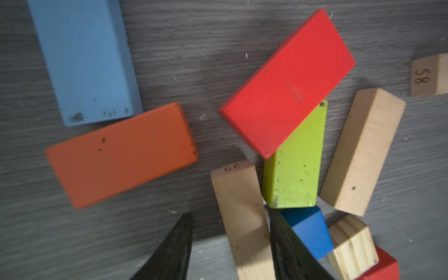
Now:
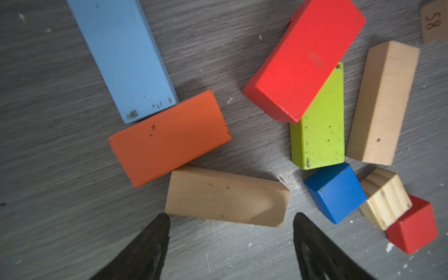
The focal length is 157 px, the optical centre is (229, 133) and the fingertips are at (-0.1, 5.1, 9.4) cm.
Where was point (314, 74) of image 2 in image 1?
[293, 109]
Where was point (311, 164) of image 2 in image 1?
[279, 203]
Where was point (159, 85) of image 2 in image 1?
[116, 91]
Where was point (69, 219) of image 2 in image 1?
out of view
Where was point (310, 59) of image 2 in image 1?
[290, 92]
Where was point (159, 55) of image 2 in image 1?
[124, 56]
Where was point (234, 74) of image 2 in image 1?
[211, 89]
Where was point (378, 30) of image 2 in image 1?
[369, 74]
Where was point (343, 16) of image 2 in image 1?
[332, 53]
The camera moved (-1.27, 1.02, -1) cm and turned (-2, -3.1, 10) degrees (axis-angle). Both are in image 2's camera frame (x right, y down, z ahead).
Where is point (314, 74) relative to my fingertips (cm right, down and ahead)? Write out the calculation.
Same point in image 1: (293, 109)
Lens distortion: small, but non-square pixels can throw off triangulation
Estimated depth ≈ 7.8 cm
Right of the camera ≈ 4.2 cm
Down from the camera ≈ -2.7 cm
From the fingertips = (right, down, depth) - fingertips = (4.2, -2.7, 7.8) - (-0.1, 5.1, 9.4) = (4.3, -7.8, -1.6) cm
Between the fingers? no
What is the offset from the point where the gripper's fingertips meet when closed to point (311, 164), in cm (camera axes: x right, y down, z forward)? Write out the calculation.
Same point in image 1: (279, 203)
Lens distortion: small
Without the rotation = (279, 203) rotated by (2, 3.1, -10) degrees = (299, 187)
Shift in y = 187 - 164 = 23 px
Pixels from centre = 187 - 133 = 54 px
Depth = (focal length · move down - pixels from centre · move ahead) / shift = (157 · 1.02 - 54 · (-1)) / 23 = (160.14 - (-54)) / 23 = 214.14 / 23 = 9.3 cm
Right of the camera = (x - centre x) · depth / focal length = (311 - 229) · 9.3 / 157 = 4.9 cm
Down from the camera = (y - centre y) · depth / focal length = (164 - 133) · 9.3 / 157 = 1.8 cm
From the fingertips = (right, down, depth) - fingertips = (4.9, 1.8, 9.3) - (-0.1, 5.1, 9.4) = (5.0, -3.3, -0.1) cm
Between the fingers? no
